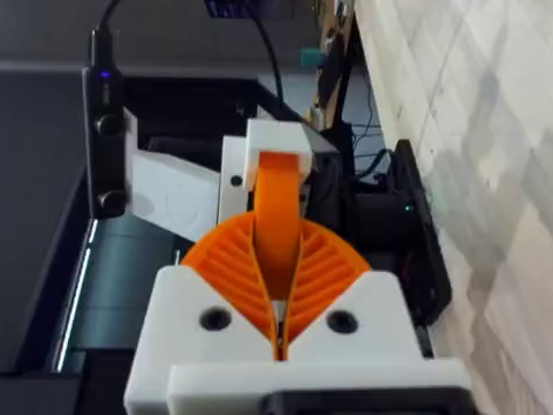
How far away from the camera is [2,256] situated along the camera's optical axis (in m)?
2.30

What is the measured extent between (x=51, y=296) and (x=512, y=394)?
2492 millimetres

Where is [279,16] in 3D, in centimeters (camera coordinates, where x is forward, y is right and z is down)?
(272.2, 1.7, -124.1)

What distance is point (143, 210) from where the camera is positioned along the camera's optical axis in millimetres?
345

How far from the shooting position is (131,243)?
124.07 inches

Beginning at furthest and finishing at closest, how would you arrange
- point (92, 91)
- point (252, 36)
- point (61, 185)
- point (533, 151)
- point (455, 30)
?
point (252, 36) > point (61, 185) > point (455, 30) > point (92, 91) > point (533, 151)

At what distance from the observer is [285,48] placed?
3059 mm

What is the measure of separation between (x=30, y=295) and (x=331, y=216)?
2.30m

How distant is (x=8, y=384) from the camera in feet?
6.37

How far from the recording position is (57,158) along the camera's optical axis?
2699mm

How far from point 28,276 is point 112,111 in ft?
7.63

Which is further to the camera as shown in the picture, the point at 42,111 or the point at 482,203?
the point at 42,111

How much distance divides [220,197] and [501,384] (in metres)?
0.23

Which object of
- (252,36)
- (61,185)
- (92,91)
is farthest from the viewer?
(252,36)

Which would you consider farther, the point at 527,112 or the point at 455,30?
the point at 455,30

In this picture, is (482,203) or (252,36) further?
(252,36)

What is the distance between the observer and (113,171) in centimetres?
33.9

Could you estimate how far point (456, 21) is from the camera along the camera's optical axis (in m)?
0.38

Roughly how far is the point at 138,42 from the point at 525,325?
318.5 cm

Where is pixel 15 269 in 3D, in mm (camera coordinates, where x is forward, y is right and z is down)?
(2266, -1424, 337)

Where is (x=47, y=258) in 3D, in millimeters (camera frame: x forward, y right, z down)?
(2318, -1274, 286)

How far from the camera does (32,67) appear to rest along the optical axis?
10.113 ft

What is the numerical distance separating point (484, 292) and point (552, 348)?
7.8 centimetres
